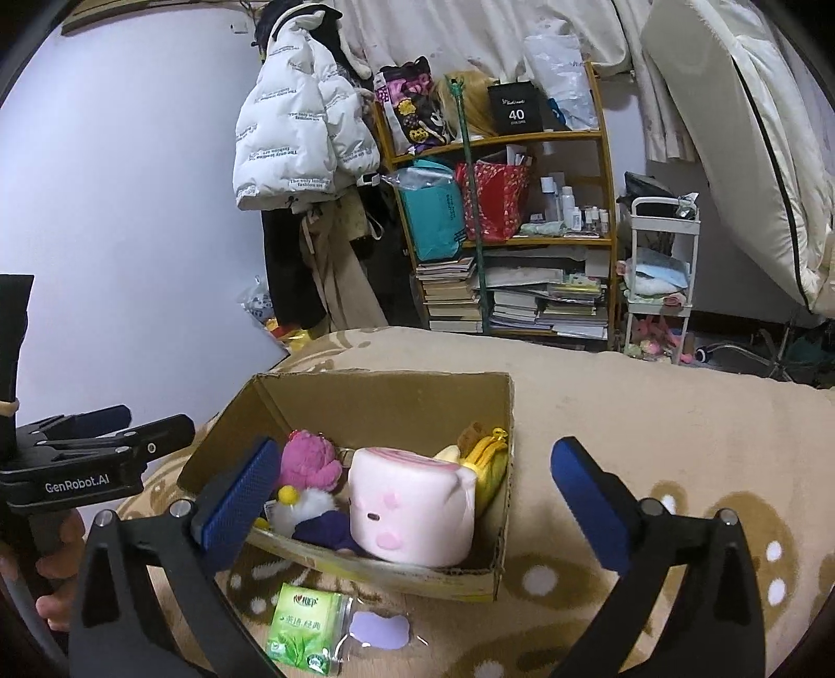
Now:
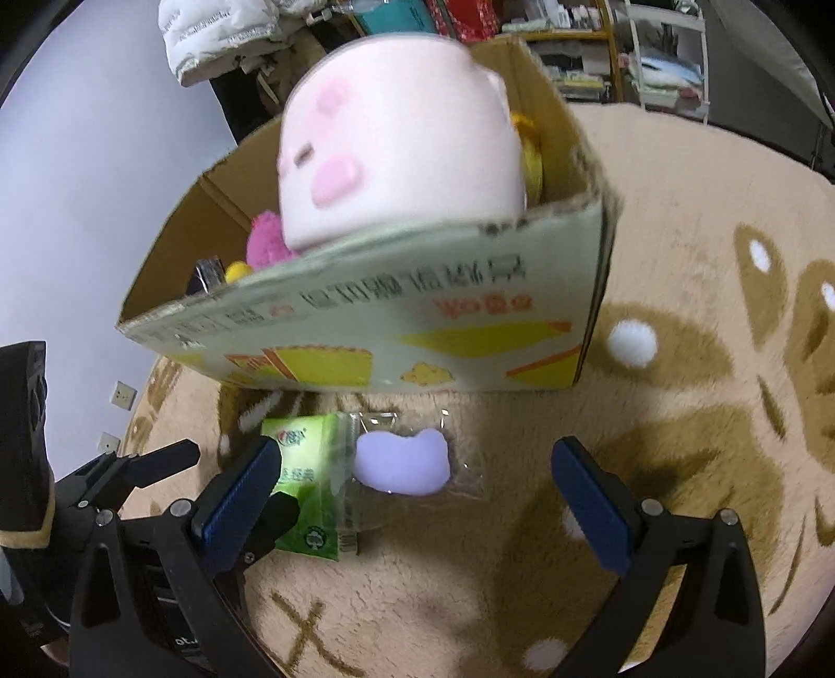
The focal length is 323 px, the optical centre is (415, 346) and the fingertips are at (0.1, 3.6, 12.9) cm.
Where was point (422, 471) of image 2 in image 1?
[392, 638]
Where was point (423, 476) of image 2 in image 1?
[392, 640]
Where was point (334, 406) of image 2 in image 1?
[334, 584]
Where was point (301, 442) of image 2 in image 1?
[314, 606]
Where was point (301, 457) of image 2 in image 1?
[313, 614]
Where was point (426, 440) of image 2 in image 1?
[397, 622]
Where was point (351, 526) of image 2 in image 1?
[341, 658]
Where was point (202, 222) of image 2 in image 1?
[249, 416]
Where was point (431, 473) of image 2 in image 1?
[397, 640]
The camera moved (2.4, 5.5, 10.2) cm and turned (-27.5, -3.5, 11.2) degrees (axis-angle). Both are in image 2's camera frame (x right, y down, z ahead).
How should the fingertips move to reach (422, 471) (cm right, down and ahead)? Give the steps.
Same point in image 1: (392, 638)
Lens distortion: too large to triangulate
Depth ≈ 13.2 cm
Right of the camera ≈ 0.3 cm
Down from the camera ≈ 5.4 cm
From the fingertips = (right, down, depth) − fingertips = (0.3, 5.4, 13.2) − (0.1, 3.6, 12.9) = (0.2, 1.8, 0.3) cm
Between the fingers? maybe
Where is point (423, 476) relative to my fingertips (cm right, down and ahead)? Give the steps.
Same point in image 1: (392, 640)
Lens distortion: too large to triangulate
Depth ≈ 13.1 cm
Right of the camera ≈ 0.3 cm
Down from the camera ≈ 5.6 cm
From the fingertips = (right, down, depth) − fingertips = (0.3, 5.6, 13.1) − (0.1, 3.6, 12.9) = (0.2, 2.0, 0.2) cm
Between the fingers? no
